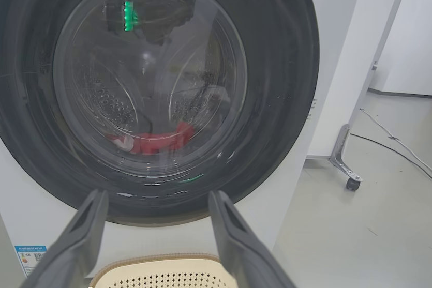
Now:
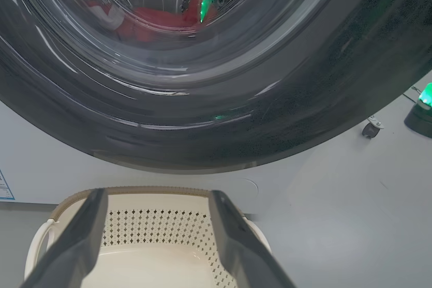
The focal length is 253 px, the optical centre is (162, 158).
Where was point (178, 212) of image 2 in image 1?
[187, 274]
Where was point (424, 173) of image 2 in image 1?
[410, 217]
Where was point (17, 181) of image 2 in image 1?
hidden
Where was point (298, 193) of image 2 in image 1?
[293, 249]
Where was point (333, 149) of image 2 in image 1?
[321, 204]
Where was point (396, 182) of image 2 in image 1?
[384, 228]
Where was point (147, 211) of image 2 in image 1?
[162, 275]
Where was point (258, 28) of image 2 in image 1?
[220, 138]
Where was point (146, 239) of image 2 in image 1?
out of view
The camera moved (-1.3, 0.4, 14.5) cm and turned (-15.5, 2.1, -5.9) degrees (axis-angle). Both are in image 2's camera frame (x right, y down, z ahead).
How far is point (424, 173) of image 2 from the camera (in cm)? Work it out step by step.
Same point in image 1: (410, 217)
Lens distortion: too large to triangulate
Depth ≈ 76.9 cm
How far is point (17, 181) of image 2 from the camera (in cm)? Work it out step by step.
Same point in image 1: hidden, so can't triangulate
Depth ≈ 41.8 cm
